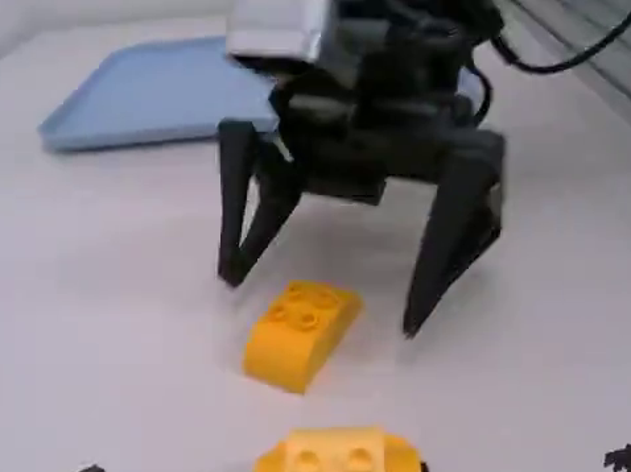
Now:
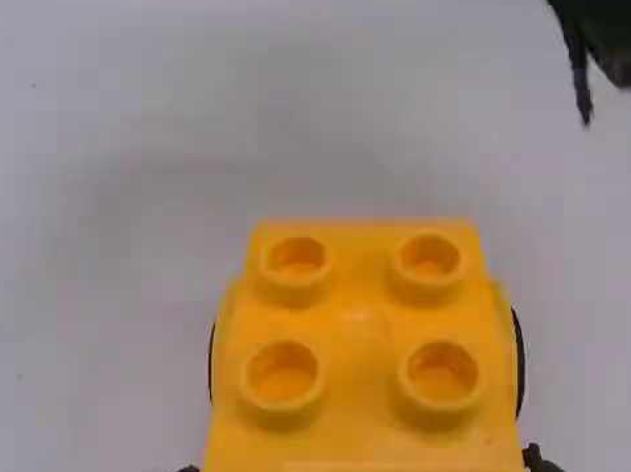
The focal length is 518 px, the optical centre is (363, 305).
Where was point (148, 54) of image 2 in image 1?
[184, 266]
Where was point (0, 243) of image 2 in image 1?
[104, 429]
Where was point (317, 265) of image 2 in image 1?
[314, 464]
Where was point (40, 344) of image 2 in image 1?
out of view
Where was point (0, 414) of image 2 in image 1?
out of view
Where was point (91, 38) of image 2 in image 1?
[142, 257]
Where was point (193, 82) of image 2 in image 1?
[219, 286]
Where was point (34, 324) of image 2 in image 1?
out of view
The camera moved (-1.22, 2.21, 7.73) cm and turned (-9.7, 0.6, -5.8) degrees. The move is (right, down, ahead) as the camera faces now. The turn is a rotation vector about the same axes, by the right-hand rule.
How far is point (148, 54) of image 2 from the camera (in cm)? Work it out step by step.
Same point in image 1: (184, 266)
Lens distortion: small
With the camera's turn undone = (184, 266) rotated by (9.7, -0.6, 5.8) degrees = (182, 157)
Shift in y = 157 - 54 = 103 px
Pixels from centre = 157 - 305 = -148 px
Depth = (focal length * move down - pixels from centre * move ahead) / shift = (518 * 2.21 - (-148) * 7.73) / 103 = (1144.78 - (-1144.04)) / 103 = 2288.82 / 103 = 22.2 cm
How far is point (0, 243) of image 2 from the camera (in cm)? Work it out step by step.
Same point in image 1: (104, 429)
Lens distortion: small
With the camera's turn undone = (104, 429) rotated by (9.7, -0.6, 5.8) degrees = (96, 313)
Shift in x = 96 - 0 = 96 px
Pixels from centre = 96 - 363 = -267 px
Depth = (focal length * move right - pixels from centre * move ahead) / shift = (518 * (-1.22) - (-267) * 7.73) / 96 = (-631.96 - (-2063.91)) / 96 = 1431.95 / 96 = 14.9 cm
